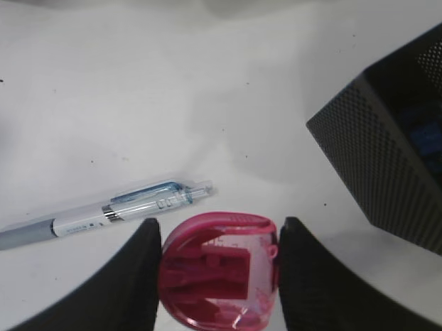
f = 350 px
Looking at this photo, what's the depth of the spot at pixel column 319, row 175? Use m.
The depth is 0.21 metres.
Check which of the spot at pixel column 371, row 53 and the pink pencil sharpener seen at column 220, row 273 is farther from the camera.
the spot at pixel column 371, row 53
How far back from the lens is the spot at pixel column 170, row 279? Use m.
Around 0.11 metres.
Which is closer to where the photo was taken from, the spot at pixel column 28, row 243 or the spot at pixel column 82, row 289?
Should be the spot at pixel column 82, row 289.
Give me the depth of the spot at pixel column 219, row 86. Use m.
Looks like 0.21 metres.
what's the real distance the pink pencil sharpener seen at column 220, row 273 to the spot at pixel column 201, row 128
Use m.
Looks like 0.12 metres.
